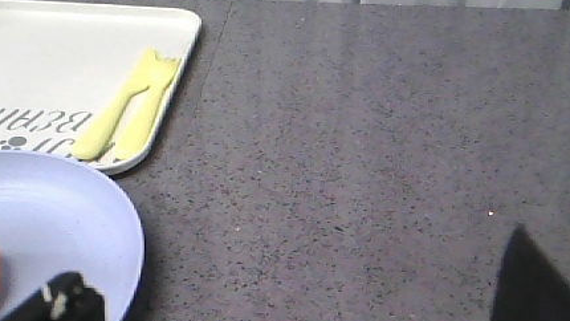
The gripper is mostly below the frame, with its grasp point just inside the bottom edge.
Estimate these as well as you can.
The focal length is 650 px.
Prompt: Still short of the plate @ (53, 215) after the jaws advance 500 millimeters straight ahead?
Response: No

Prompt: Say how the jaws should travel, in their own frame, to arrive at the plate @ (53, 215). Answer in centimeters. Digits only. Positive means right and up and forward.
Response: (-15.6, -13.2, 29.0)

